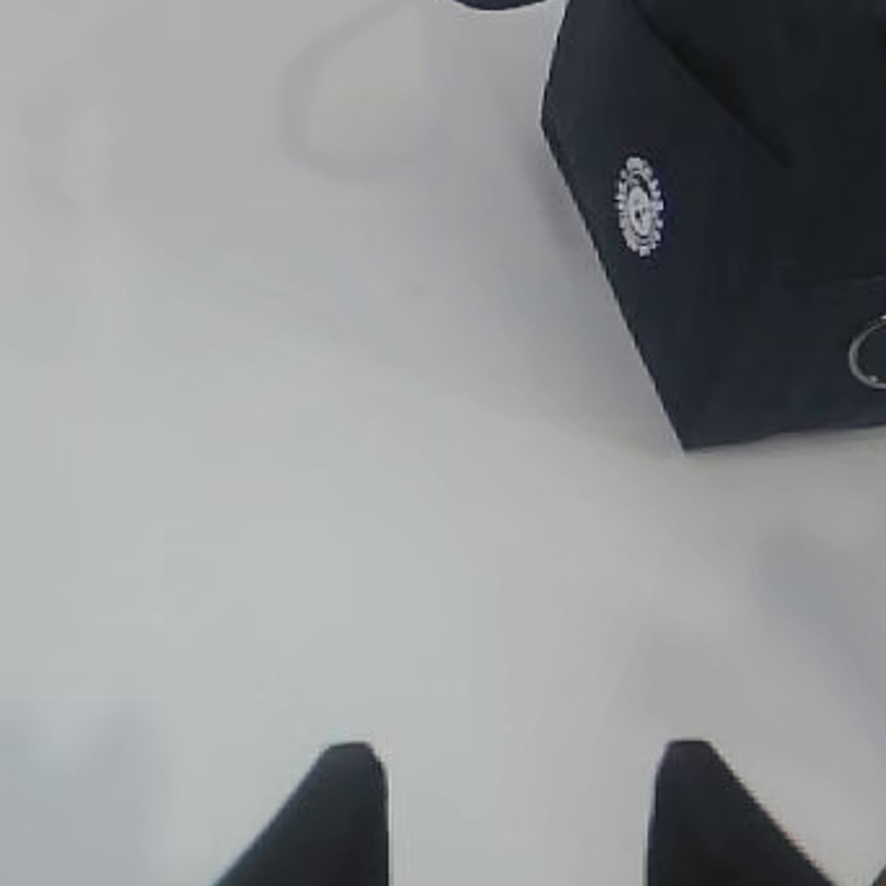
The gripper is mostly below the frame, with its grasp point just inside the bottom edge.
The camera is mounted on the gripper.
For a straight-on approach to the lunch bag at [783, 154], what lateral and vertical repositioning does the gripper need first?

right by 74 mm and up by 39 mm

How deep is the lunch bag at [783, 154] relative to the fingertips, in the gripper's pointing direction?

approx. 260 mm

